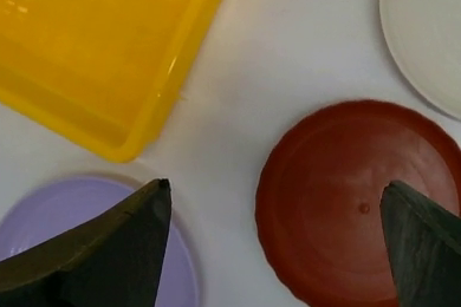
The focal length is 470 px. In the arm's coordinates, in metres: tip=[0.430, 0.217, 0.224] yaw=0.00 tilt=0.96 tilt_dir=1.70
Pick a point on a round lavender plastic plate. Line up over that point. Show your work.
Round lavender plastic plate: at (69, 203)
Spot straight below the gripper: (327, 173)
Gap right in the image ≈ -0.226 m
Gap up in the image ≈ -0.027 m
Image right, in the arm's axes = (cos(yaw), sin(yaw)) = (cos(0.00), sin(0.00)) = (1.000, 0.000)
Image up, in the arm's axes = (-sin(yaw), cos(yaw)) = (0.000, 1.000)
Move = gap right × image right + gap up × image up = -0.226 × (1.000, 0.000) + (-0.027) × (0.000, 1.000) = (-0.226, -0.027) m
Goal = tip + move = (0.430, 0.217) + (-0.226, -0.027) = (0.204, 0.190) m
Distance to move = √((-0.226)² + (-0.027)²) = 0.228 m
Lined up already (within 0.02 m)? 0.228 ≥ 0.02, so no
